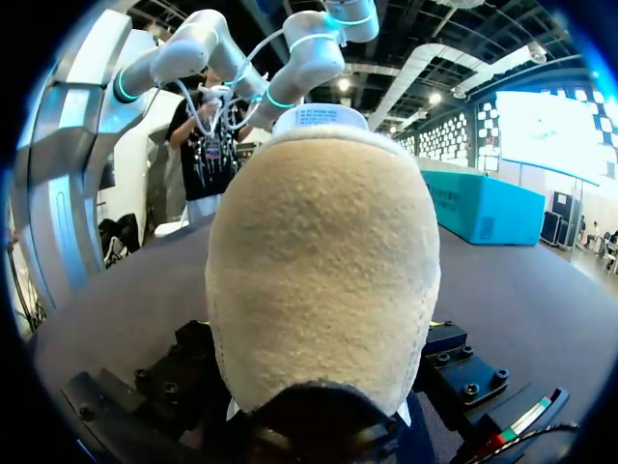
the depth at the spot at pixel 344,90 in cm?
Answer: 534.9 centimetres from the camera.
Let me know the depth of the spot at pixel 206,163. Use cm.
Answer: About 91.2 centimetres from the camera.
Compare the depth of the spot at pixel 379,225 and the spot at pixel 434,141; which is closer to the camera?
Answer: The spot at pixel 379,225 is closer.
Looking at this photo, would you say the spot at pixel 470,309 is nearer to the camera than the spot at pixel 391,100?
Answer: Yes.
